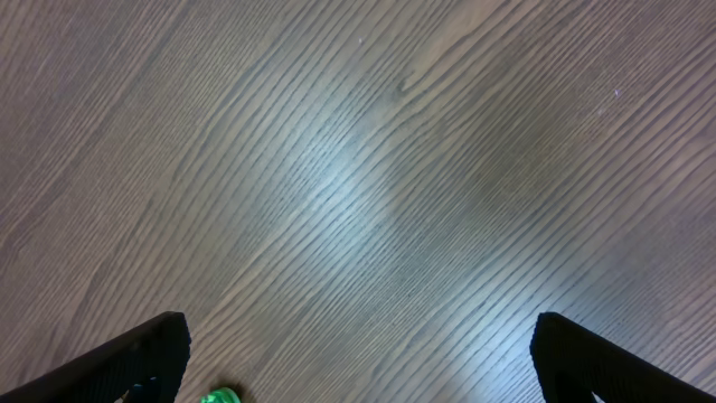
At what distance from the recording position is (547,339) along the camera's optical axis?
88 mm

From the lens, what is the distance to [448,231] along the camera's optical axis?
0.339 m

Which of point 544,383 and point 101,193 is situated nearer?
point 544,383

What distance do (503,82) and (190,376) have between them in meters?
0.434

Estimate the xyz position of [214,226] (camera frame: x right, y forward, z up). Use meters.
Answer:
(-0.142, 0.366, -0.027)

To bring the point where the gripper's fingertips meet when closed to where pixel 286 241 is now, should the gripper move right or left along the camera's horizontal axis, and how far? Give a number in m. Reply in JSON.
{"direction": "left", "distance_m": 0.067}

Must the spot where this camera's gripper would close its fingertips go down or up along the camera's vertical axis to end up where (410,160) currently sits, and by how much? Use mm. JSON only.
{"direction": "up", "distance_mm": 71}

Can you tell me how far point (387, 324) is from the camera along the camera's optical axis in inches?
14.06

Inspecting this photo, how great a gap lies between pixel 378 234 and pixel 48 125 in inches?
14.18

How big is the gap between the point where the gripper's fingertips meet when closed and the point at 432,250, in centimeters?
25.9

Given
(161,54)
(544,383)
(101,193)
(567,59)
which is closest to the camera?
(544,383)

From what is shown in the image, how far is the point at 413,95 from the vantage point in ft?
1.076

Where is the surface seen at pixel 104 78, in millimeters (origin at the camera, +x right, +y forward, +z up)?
(-251, 361, 121)

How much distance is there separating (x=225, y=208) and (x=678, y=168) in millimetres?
413

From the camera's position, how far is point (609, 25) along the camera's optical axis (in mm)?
302

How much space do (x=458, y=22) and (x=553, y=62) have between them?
89mm

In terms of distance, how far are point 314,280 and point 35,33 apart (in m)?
0.376

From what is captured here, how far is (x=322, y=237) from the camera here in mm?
354

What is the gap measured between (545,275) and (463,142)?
0.474ft

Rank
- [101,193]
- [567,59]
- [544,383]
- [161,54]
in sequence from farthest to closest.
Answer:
1. [101,193]
2. [161,54]
3. [567,59]
4. [544,383]

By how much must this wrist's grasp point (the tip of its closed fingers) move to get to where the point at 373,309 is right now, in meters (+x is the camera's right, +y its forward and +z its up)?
(0.018, 0.262, -0.073)

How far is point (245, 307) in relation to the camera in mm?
373

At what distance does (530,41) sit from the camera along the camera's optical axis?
1.021 feet

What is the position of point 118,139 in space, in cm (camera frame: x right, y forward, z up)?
(-24.1, 36.7, 6.2)

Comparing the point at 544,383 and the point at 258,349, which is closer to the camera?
the point at 544,383

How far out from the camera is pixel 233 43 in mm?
341
